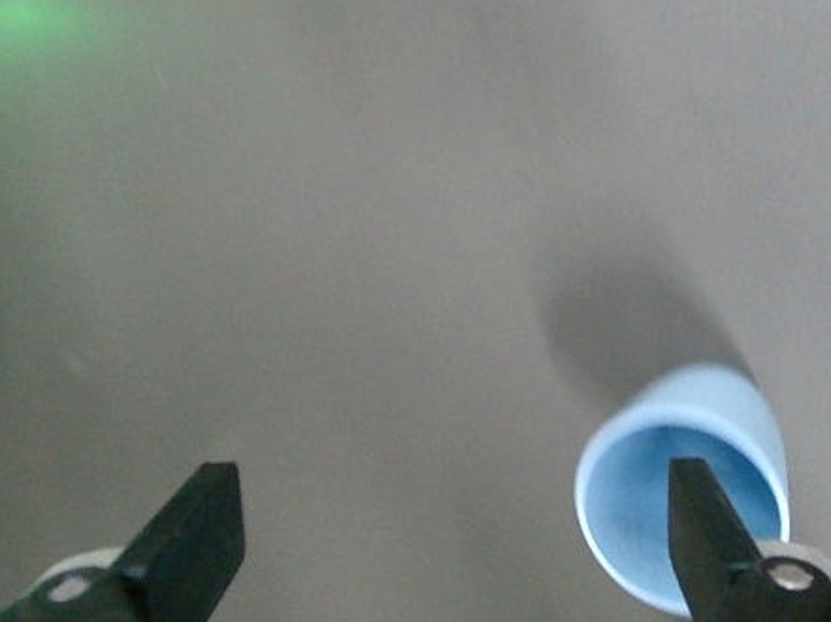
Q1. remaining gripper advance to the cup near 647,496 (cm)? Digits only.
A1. 16.6

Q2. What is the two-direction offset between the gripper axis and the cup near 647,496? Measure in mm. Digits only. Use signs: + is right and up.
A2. 76, -76

